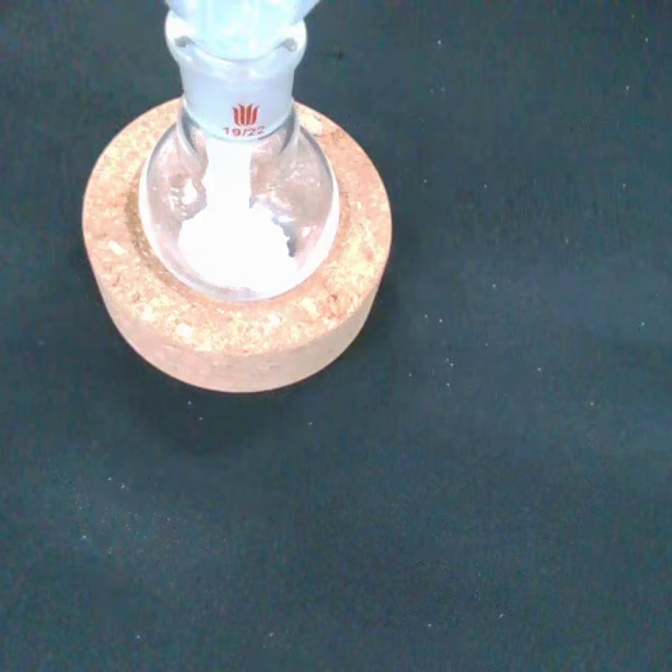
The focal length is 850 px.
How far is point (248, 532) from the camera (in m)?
0.219
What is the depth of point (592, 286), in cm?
26.4
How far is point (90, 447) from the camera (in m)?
0.222
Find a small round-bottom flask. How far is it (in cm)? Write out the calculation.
Pixel: (238, 185)
Endpoints: (151, 153), (328, 165)
Apparent span = √((328 − 151)² + (165 − 153)²) = 177 px
True span ≈ 4.3 cm
Depth = focal length × true span ÷ apparent span = 850 × 4.3 ÷ 177 = 20.6 cm
